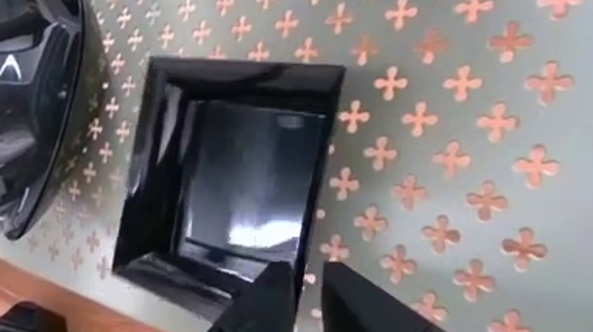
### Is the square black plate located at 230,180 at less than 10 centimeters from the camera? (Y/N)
N.

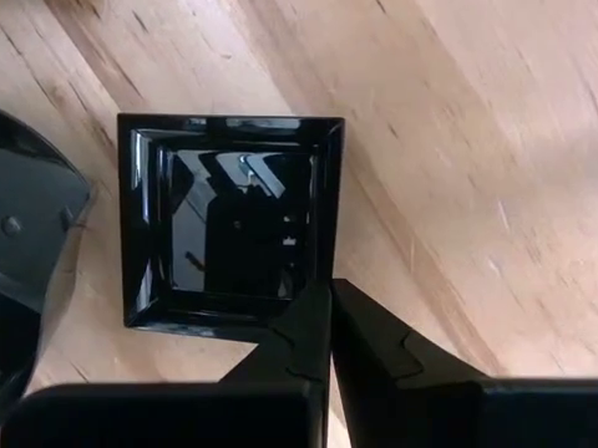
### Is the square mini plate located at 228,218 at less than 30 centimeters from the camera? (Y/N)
Y.

